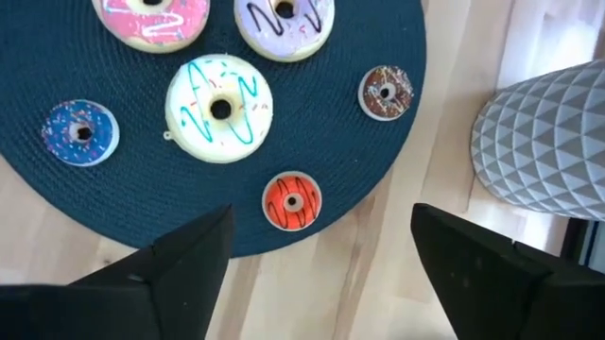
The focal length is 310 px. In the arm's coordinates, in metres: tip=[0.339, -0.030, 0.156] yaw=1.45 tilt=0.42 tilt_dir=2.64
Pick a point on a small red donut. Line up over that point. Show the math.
Small red donut: pixel (293, 201)
Where the gripper would land: (284, 195)
Offset right in the image ≈ 0.008 m
Offset up in the image ≈ -0.005 m
Image right, in the arm's axes = (cos(yaw), sin(yaw)) = (cos(1.45), sin(1.45)) = (0.121, 0.993)
Image up, in the arm's axes = (-sin(yaw), cos(yaw)) = (-0.993, 0.121)
Move = offset right × image right + offset up × image up = 0.008 × (0.121, 0.993) + (-0.005) × (-0.993, 0.121) = (0.006, 0.007) m
Goal = tip + move = (0.339, -0.030) + (0.006, 0.007) = (0.345, -0.023) m
Length of the move = √(0.006² + 0.007²) = 0.009 m
Already lined up (within 0.02 m)? 0.009 < 0.02, so yes
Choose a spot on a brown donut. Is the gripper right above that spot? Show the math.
Brown donut: pixel (386, 92)
Where the gripper would land: (284, 195)
Offset right in the image ≈ 0.090 m
Offset up in the image ≈ 0.090 m
Image right, in the arm's axes = (cos(yaw), sin(yaw)) = (cos(1.45), sin(1.45)) = (0.121, 0.993)
Image up, in the arm's axes = (-sin(yaw), cos(yaw)) = (-0.993, 0.121)
Move = offset right × image right + offset up × image up = 0.090 × (0.121, 0.993) + 0.090 × (-0.993, 0.121) = (-0.078, 0.100) m
Goal = tip + move = (0.339, -0.030) + (-0.078, 0.100) = (0.261, 0.070) m
Length of the move = √((-0.078)² + 0.100²) = 0.127 m
Lined up (within 0.02 m)? 0.127 ≥ 0.02, so no
